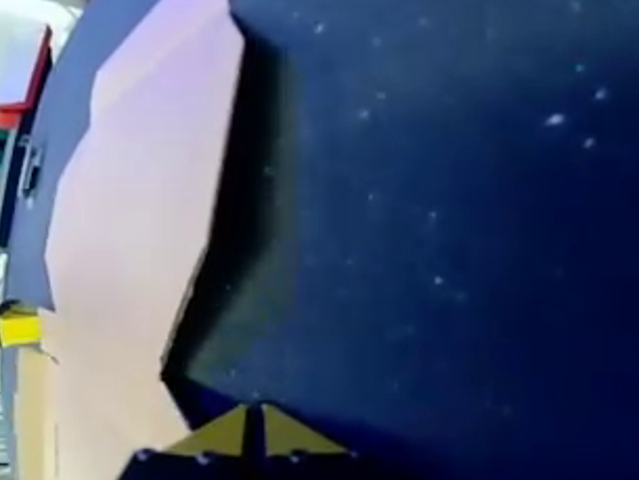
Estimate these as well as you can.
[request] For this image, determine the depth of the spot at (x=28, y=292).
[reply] 406 millimeters
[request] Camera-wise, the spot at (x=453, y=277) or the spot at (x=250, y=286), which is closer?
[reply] the spot at (x=453, y=277)
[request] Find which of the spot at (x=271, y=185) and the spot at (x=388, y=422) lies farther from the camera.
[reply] the spot at (x=271, y=185)
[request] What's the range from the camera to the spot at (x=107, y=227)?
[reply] 201 millimeters
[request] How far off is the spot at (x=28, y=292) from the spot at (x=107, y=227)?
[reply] 303 millimeters
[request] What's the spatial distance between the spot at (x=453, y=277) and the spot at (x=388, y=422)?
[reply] 31 millimeters
